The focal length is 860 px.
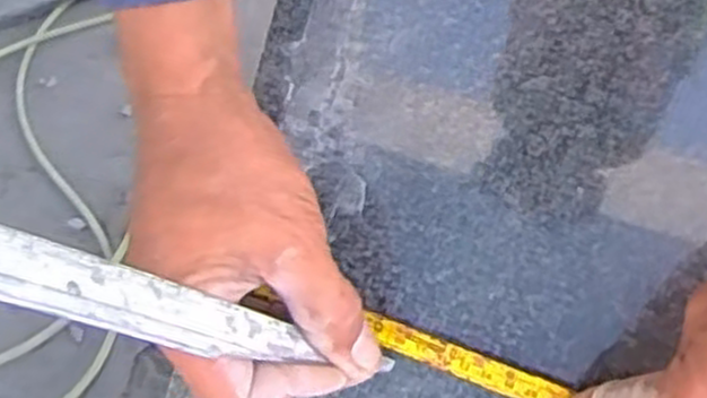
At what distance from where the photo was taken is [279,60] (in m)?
0.405

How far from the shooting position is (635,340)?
14.52 inches

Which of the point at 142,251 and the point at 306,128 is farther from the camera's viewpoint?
the point at 306,128

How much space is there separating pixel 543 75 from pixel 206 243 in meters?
0.165

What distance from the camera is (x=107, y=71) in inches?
42.22

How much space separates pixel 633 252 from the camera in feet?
1.206

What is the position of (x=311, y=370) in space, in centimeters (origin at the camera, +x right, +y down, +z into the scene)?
(-1.7, 6.5, 34.2)

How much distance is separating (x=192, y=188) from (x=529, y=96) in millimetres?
153

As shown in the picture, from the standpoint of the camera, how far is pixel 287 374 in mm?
335

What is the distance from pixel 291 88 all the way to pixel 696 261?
0.191m

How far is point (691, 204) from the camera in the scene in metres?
0.362

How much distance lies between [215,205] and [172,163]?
25 millimetres

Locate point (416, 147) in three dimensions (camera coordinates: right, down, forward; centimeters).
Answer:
(2.8, -2.4, 39.0)

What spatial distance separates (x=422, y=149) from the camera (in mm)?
389

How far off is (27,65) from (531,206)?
89.7 centimetres

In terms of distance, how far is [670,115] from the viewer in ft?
1.189

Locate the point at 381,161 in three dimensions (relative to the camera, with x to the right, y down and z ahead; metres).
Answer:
(0.012, -0.018, 0.394)

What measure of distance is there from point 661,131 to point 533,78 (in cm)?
5.7

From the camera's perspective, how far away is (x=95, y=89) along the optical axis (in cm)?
105.8
